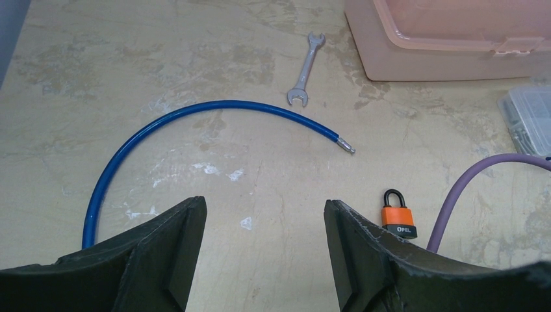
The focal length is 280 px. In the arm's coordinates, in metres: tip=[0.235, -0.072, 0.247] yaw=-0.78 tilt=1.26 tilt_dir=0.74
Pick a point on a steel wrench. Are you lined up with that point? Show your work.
Steel wrench: pixel (297, 92)
Where the gripper would land if it went straight down: (244, 250)
Gap right in the image ≈ 0.073 m
Gap up in the image ≈ 0.250 m
Image right, in the arm's axes = (cos(yaw), sin(yaw)) = (cos(-0.78), sin(-0.78)) = (0.711, -0.703)
Image up, in the arm's axes = (-sin(yaw), cos(yaw)) = (0.703, 0.711)
Move = gap right × image right + gap up × image up = 0.073 × (0.711, -0.703) + 0.250 × (0.703, 0.711) = (0.228, 0.126) m
Goal = tip + move = (0.235, -0.072) + (0.228, 0.126) = (0.463, 0.054) m
Distance to move = √(0.228² + 0.126²) = 0.260 m
Lined up (within 0.02 m)? 0.260 ≥ 0.02, so no
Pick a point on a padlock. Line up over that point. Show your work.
Padlock: pixel (396, 216)
Where the gripper would land if it went straight down: (244, 250)
Gap right in the image ≈ 0.211 m
Gap up in the image ≈ 0.047 m
Image right, in the arm's axes = (cos(yaw), sin(yaw)) = (cos(-0.78), sin(-0.78)) = (0.711, -0.703)
Image up, in the arm's axes = (-sin(yaw), cos(yaw)) = (0.703, 0.711)
Move = gap right × image right + gap up × image up = 0.211 × (0.711, -0.703) + 0.047 × (0.703, 0.711) = (0.183, -0.115) m
Goal = tip + move = (0.235, -0.072) + (0.183, -0.115) = (0.418, -0.187) m
Distance to move = √(0.183² + (-0.115)²) = 0.216 m
Already lined up (within 0.02 m)? 0.216 ≥ 0.02, so no
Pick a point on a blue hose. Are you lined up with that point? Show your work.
Blue hose: pixel (180, 113)
Where the gripper would land if it went straight down: (244, 250)
Gap right in the image ≈ -0.104 m
Gap up in the image ≈ 0.190 m
Image right, in the arm's axes = (cos(yaw), sin(yaw)) = (cos(-0.78), sin(-0.78)) = (0.711, -0.703)
Image up, in the arm's axes = (-sin(yaw), cos(yaw)) = (0.703, 0.711)
Move = gap right × image right + gap up × image up = -0.104 × (0.711, -0.703) + 0.190 × (0.703, 0.711) = (0.060, 0.208) m
Goal = tip + move = (0.235, -0.072) + (0.060, 0.208) = (0.295, 0.136) m
Distance to move = √(0.060² + 0.208²) = 0.216 m
Lined up (within 0.02 m)? 0.216 ≥ 0.02, so no
